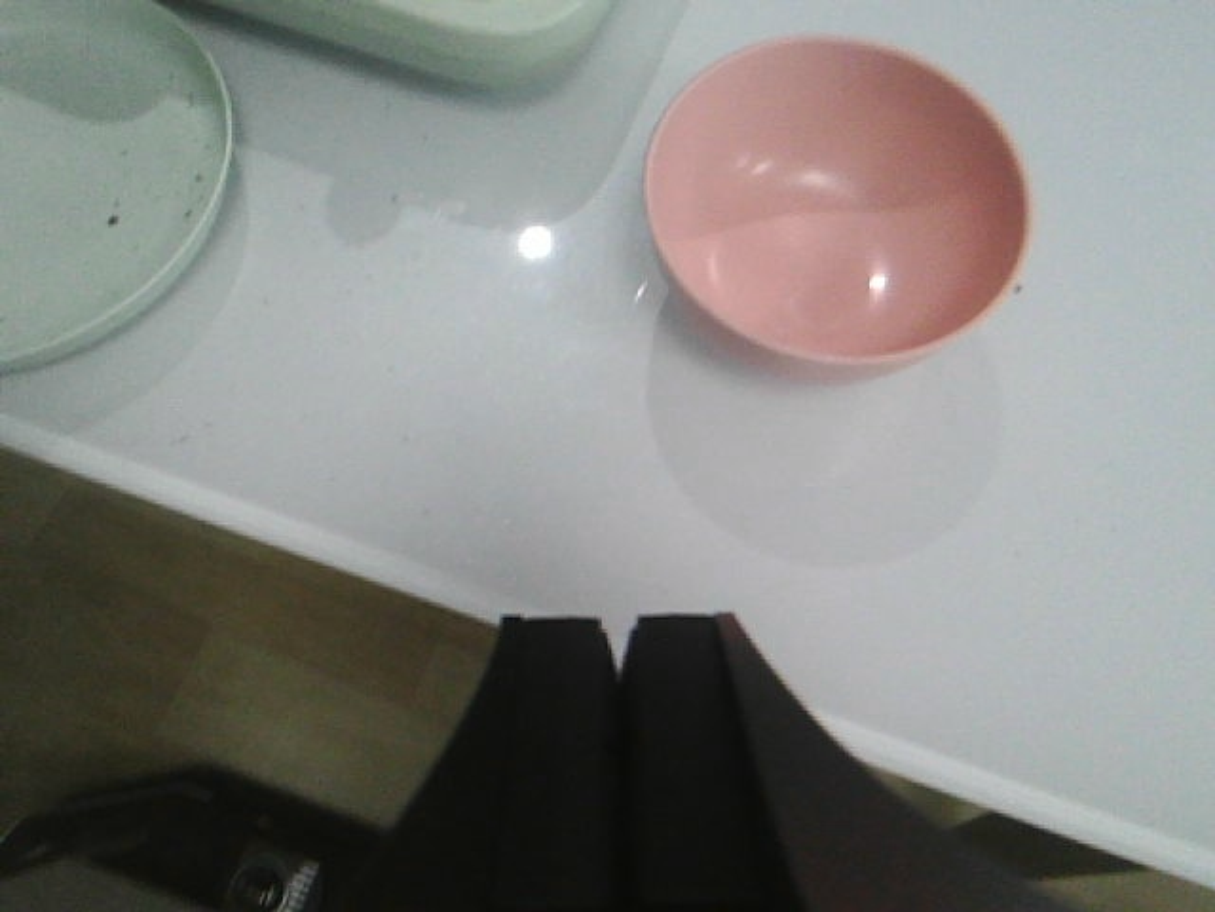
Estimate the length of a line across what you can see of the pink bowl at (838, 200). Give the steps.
Physical size: about 13.2 cm
Opposite edges: (650, 154), (1024, 248)
Size in the image = sqrt((1024 - 650)^2 + (248 - 154)^2) = 386 px
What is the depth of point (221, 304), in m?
0.37
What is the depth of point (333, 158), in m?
0.40
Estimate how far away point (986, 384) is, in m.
0.36
